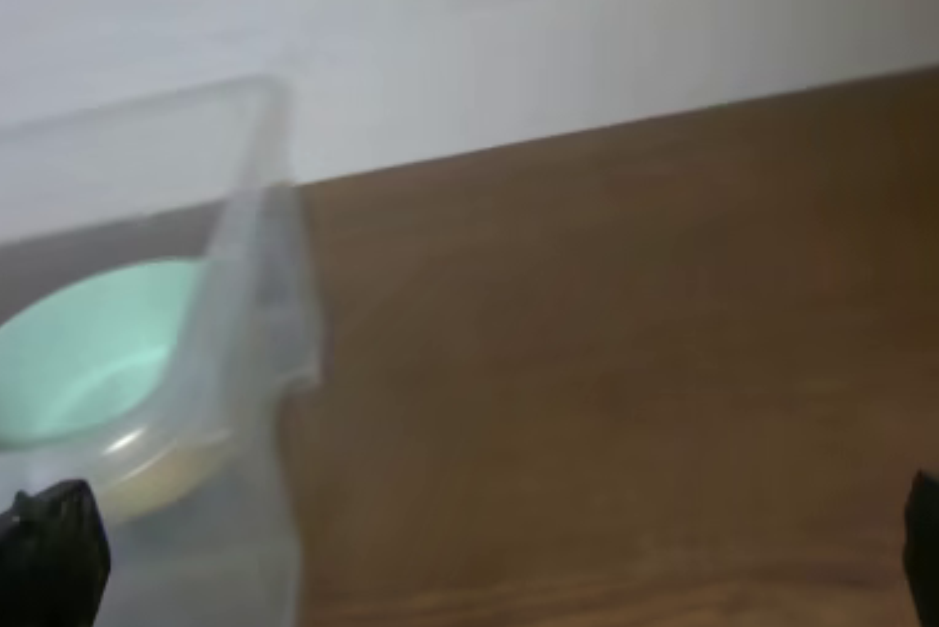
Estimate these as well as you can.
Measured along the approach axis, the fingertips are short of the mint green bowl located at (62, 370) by 24 centimetres.
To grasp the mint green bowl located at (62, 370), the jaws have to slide left.
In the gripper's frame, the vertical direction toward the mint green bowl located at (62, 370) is down.
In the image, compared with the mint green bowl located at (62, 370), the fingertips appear lower.
